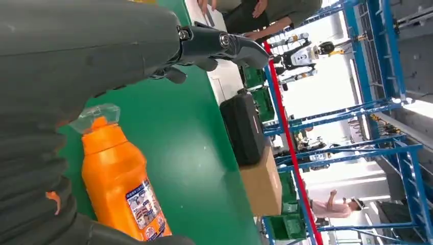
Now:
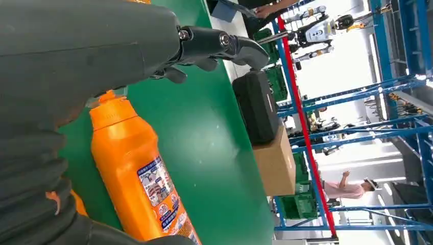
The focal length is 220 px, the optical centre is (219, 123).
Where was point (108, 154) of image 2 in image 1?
[98, 178]
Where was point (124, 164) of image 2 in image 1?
[114, 187]
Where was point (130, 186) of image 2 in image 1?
[118, 209]
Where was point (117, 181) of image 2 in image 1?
[106, 204]
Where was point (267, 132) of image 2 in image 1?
[253, 153]
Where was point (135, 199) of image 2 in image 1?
[122, 222]
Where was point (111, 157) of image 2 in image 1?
[101, 182]
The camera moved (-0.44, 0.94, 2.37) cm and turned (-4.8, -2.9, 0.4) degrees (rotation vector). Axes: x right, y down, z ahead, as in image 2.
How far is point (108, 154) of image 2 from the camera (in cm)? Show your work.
In image 1: (98, 178)
Lens distortion: small
With the camera's turn undone = (98, 178) rotated by (4.8, 2.9, -0.4) degrees = (114, 158)
Disparity in x = 114 - 108 = 6 px, too small to triangulate
Depth ≈ 24.6 cm
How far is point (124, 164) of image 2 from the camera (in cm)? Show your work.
In image 1: (114, 187)
Lens distortion: small
With the camera's turn undone = (114, 187) rotated by (4.8, 2.9, -0.4) degrees = (130, 167)
Disparity in x = 130 - 124 = 6 px, too small to triangulate
Depth ≈ 24.8 cm
